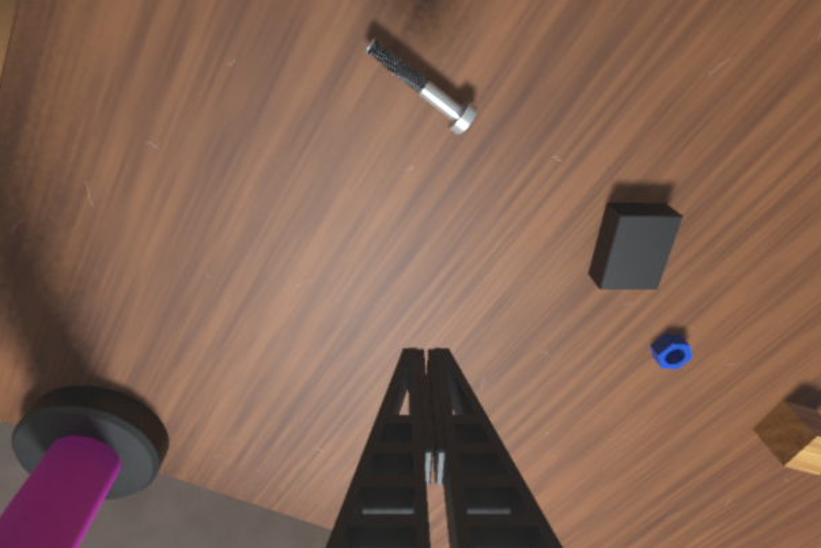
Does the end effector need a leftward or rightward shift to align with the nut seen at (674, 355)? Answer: Right.
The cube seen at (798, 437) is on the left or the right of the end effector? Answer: Right.
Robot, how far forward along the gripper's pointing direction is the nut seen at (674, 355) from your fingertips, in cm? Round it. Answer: Around 12 centimetres.
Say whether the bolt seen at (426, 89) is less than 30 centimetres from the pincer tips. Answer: Yep.
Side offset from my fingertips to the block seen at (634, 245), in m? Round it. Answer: 0.11 metres right.
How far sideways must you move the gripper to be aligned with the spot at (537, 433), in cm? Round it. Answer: 9 centimetres right.
